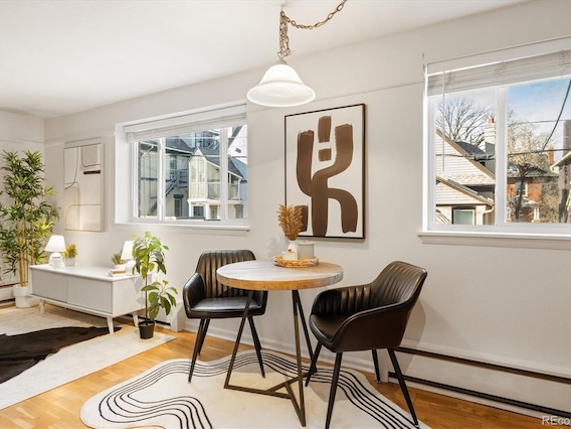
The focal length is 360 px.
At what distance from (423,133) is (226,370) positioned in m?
2.22

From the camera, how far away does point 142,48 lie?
2.86m

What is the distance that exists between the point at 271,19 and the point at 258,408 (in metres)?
2.46

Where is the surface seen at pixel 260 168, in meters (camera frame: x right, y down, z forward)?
(-0.22, -0.41, 3.23)

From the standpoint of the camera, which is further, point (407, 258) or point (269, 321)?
point (269, 321)

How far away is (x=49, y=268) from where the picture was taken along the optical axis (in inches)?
162

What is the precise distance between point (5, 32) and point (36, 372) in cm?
247

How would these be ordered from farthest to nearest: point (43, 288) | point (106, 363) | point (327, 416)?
point (43, 288)
point (106, 363)
point (327, 416)

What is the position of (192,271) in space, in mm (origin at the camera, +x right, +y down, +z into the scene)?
(-938, 573, 3662)

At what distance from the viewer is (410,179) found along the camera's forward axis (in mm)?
2560

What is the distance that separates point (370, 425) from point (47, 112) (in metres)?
5.12

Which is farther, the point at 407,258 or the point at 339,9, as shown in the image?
the point at 407,258

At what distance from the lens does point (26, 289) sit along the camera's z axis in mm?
4535

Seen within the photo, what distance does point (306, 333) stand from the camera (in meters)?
2.63

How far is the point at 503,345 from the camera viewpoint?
229cm

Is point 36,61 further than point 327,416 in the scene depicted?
Yes

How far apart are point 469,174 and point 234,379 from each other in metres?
2.19

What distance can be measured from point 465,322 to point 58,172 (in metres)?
5.12

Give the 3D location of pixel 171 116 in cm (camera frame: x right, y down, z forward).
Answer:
(-123, -105, 390)

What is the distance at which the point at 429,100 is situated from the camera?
102 inches

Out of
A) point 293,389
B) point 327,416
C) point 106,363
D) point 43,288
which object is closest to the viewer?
point 327,416

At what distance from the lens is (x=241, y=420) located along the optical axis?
2.05 meters

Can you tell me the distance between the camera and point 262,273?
221 cm
